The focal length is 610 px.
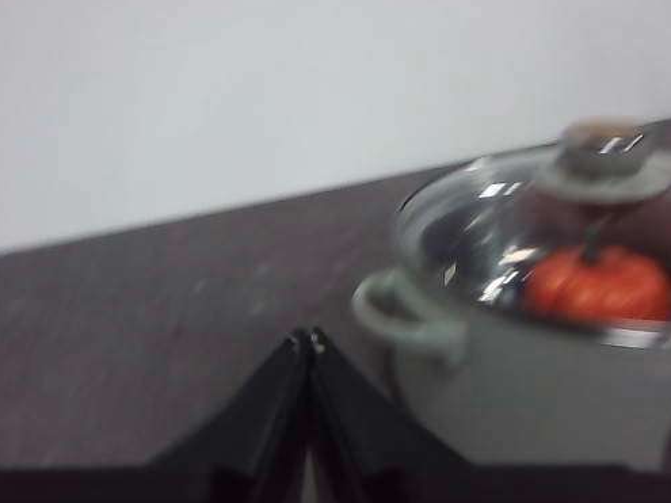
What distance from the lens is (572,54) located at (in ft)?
2.976

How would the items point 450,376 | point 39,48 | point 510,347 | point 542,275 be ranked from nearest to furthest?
1. point 510,347
2. point 450,376
3. point 542,275
4. point 39,48

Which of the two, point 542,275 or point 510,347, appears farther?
point 542,275

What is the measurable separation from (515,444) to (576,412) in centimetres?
4.0

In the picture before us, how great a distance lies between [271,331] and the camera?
542 mm

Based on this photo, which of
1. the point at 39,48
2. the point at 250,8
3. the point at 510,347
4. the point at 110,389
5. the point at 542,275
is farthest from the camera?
the point at 250,8

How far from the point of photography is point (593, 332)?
273 millimetres

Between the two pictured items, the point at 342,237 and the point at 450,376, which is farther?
the point at 342,237

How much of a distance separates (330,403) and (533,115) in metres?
0.914

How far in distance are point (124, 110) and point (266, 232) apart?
0.739 ft

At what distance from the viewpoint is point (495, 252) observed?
45.1cm

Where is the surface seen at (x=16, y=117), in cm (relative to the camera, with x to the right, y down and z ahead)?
(-36.4, -15.4, 68.5)

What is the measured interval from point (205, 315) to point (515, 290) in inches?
11.11

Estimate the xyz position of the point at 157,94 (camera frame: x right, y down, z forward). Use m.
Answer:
(-0.214, -0.190, 0.728)

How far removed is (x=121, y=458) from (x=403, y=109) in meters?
0.601

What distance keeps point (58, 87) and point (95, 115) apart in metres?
0.050

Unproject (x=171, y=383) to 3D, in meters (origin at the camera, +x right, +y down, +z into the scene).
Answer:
(-0.130, 0.105, 0.489)

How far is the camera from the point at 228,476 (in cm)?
6.3

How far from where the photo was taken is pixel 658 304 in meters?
0.368

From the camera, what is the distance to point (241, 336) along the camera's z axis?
53.9 centimetres

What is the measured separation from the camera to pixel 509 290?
0.454 meters

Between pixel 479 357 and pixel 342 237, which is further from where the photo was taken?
pixel 342 237

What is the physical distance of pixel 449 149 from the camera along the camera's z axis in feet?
2.982
